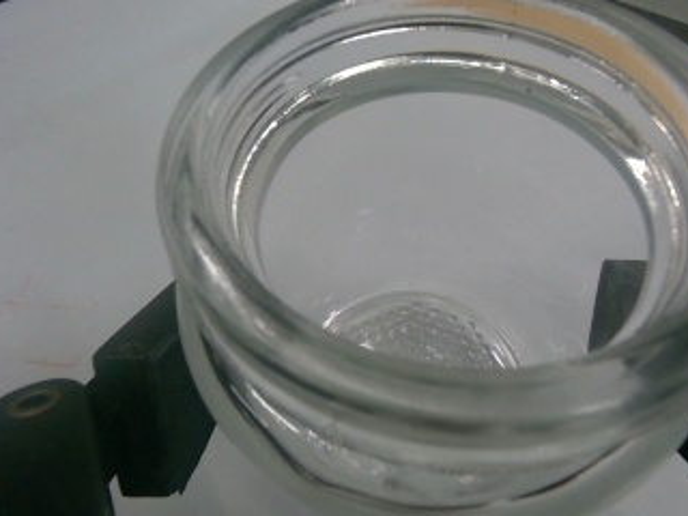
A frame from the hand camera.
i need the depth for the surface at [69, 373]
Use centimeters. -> 16.8 centimeters
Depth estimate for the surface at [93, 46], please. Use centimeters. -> 29.2 centimeters
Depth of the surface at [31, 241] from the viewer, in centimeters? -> 20.5 centimeters
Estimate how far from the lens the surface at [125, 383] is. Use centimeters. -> 6.7 centimeters
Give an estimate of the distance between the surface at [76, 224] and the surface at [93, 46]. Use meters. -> 0.145 meters
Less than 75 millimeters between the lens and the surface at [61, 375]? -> no
